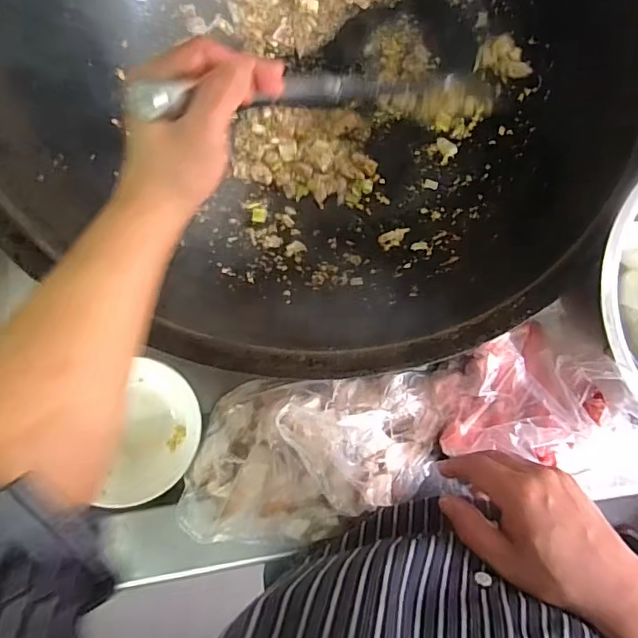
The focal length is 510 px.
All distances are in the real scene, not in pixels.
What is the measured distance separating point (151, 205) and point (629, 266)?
0.529 metres

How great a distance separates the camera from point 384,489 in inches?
20.87

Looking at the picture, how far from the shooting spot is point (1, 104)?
583 millimetres

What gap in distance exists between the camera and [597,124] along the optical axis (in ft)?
1.949

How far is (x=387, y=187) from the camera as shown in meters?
0.774

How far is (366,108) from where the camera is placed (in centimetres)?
79.2

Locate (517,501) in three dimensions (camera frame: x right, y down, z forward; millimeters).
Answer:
(139, 124, 350)

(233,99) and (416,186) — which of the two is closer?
(233,99)

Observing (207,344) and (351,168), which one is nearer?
(207,344)

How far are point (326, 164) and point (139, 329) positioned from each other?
48.1 centimetres

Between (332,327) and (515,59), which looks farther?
(515,59)

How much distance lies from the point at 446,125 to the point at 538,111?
0.476 ft

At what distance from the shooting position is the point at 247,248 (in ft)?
2.348

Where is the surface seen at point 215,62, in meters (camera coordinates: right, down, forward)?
(-0.064, -0.167, 0.333)

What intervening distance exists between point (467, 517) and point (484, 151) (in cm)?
54.4

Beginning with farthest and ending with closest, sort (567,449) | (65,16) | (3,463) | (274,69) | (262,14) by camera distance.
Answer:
(262,14)
(65,16)
(567,449)
(274,69)
(3,463)

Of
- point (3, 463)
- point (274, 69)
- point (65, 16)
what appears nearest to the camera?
point (3, 463)

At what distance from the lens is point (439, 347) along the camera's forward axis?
542 millimetres

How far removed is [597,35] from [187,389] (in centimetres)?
67.6

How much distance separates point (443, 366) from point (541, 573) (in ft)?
0.823

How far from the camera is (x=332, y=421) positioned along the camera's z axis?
0.530 meters

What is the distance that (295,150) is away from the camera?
775mm

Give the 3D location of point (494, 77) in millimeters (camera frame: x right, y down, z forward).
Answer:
(274, -374, 726)
